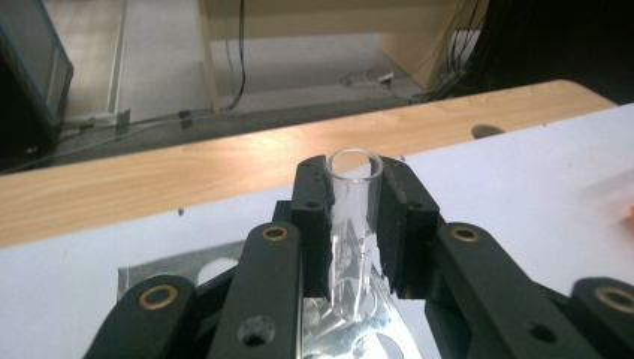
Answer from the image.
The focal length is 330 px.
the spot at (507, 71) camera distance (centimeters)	125.2
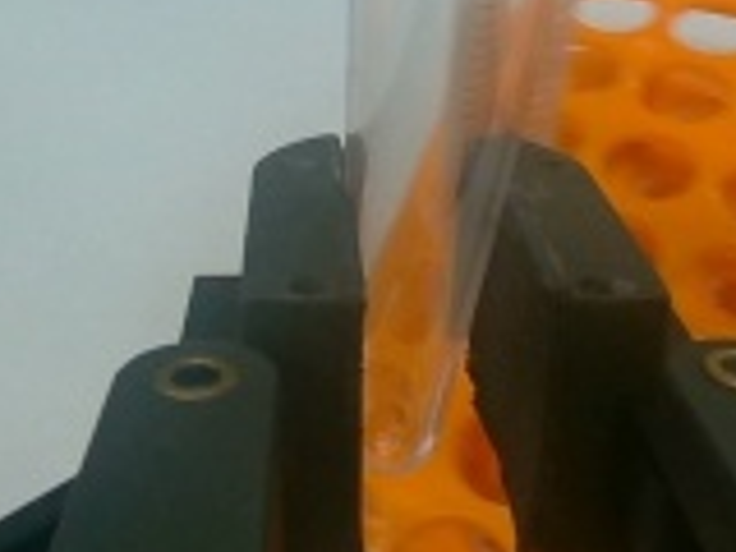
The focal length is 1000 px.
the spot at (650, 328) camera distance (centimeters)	7.8
